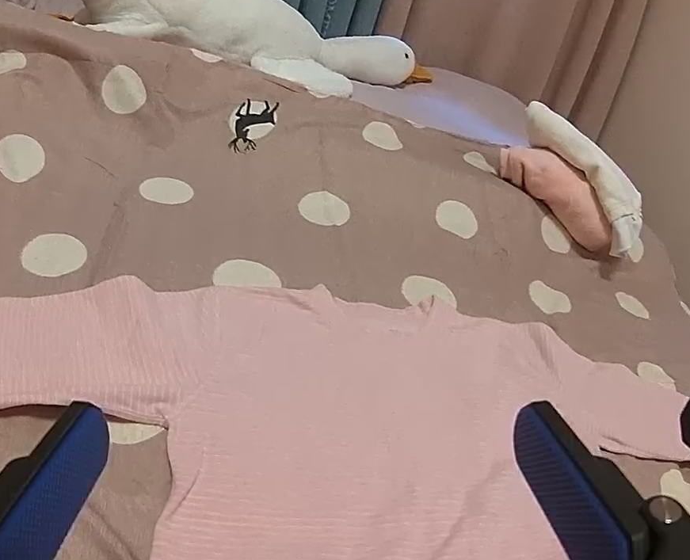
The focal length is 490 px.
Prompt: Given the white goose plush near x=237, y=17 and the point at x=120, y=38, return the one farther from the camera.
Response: The white goose plush near x=237, y=17.

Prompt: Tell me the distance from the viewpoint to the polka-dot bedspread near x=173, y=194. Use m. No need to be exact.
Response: 0.56m.

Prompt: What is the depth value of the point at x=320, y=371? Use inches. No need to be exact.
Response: 15in.

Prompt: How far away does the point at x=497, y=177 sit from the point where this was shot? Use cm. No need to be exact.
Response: 78cm.

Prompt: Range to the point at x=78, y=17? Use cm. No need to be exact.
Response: 69cm.

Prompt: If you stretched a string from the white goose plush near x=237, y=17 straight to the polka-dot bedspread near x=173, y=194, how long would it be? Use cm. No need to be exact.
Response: 39cm.

